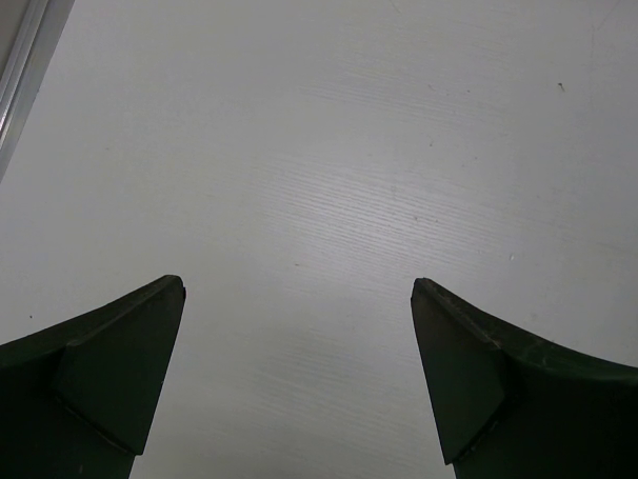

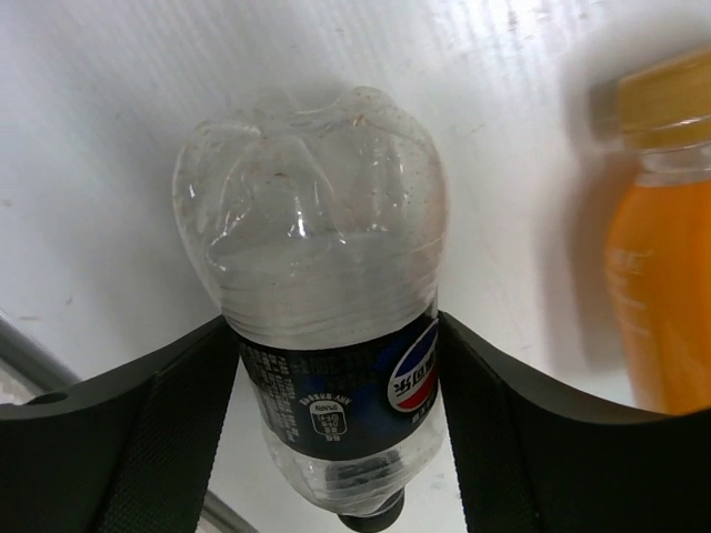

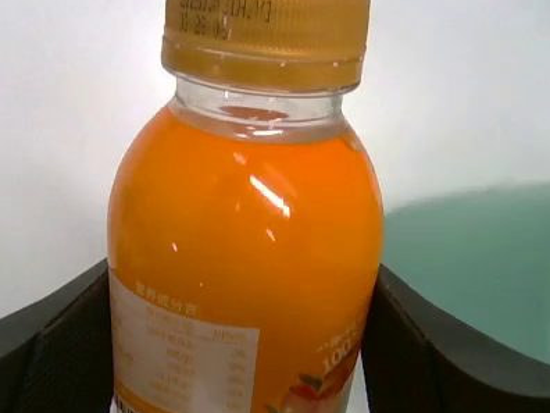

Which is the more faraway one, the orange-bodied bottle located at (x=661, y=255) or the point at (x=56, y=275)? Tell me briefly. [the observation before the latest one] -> The point at (x=56, y=275), I'd say.
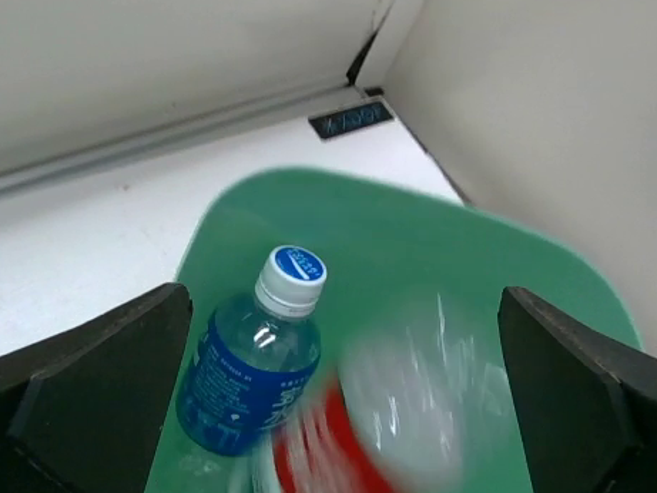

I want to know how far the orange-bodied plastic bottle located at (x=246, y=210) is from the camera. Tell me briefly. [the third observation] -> Close to 93mm.
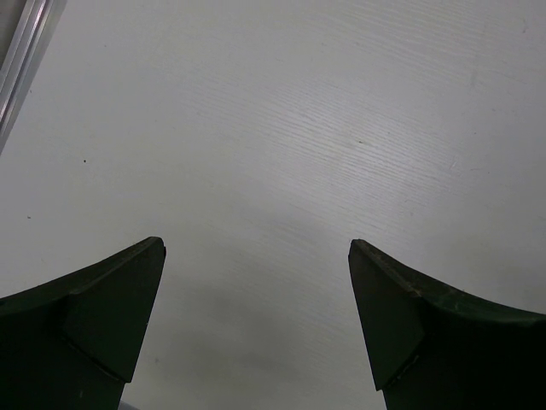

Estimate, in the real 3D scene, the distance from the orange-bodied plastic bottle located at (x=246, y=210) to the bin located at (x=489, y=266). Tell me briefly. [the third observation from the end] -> Roughly 180mm in a straight line.
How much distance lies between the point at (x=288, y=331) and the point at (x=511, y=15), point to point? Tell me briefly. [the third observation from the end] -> Around 452mm.
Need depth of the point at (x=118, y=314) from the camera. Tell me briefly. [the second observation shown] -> Close to 159mm.
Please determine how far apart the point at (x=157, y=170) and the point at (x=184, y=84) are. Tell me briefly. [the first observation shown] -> That's roughly 91mm.
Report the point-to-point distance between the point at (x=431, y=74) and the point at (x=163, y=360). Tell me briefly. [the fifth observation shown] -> I get 343mm.
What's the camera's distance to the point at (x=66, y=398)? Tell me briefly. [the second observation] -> Close to 77mm.
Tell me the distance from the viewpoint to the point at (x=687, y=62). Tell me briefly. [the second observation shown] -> About 93mm.
